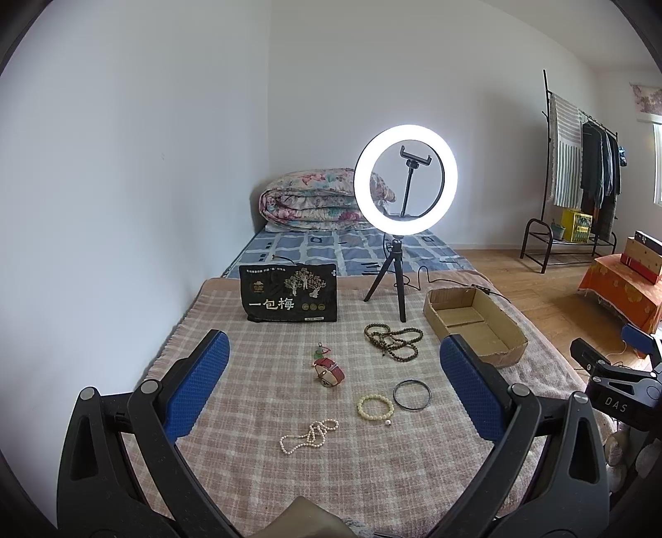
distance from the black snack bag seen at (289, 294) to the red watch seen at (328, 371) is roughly 243 mm
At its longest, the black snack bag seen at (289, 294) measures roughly 236 mm.
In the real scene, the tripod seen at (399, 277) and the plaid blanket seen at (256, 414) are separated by 458 mm, point to point.
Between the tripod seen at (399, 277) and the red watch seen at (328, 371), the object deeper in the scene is the tripod.
